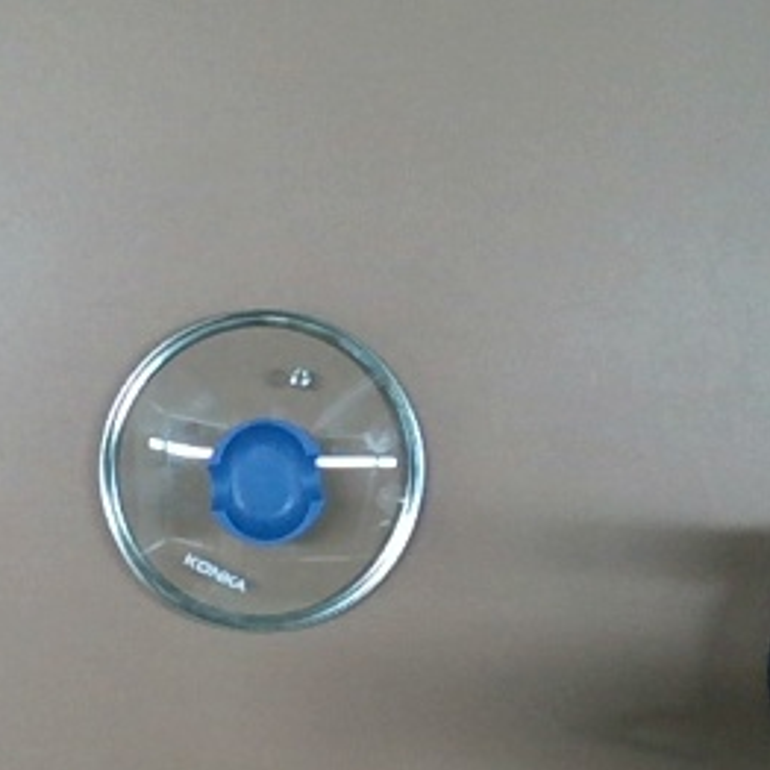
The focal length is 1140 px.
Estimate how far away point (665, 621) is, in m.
0.630
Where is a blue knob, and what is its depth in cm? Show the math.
Pixel: (263, 468)
Edge pixels: (267, 421), (267, 542)
Apparent size = 542 - 421 = 121 px
Physical size ≈ 5.9 cm
Distance from the camera = focal length · physical size / apparent size = 1140 · 5.9 / 121 = 55.6 cm
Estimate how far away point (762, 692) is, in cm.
63.6
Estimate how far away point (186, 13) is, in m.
0.587
